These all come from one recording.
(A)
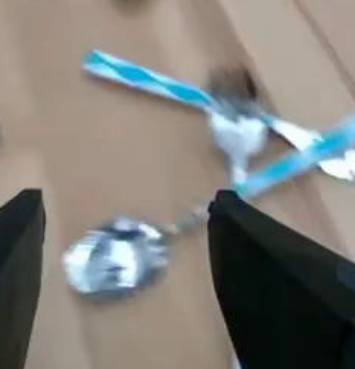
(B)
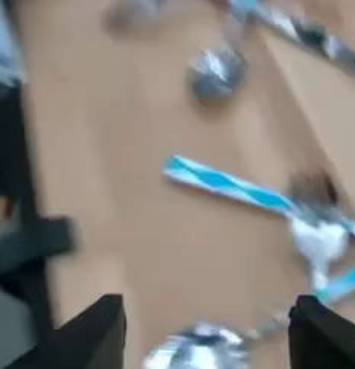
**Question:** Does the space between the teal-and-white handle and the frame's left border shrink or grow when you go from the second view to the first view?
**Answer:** shrink

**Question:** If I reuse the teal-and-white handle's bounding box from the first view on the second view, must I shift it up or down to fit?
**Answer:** down

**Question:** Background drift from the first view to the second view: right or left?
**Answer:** right

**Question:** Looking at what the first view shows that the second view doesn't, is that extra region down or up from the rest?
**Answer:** down

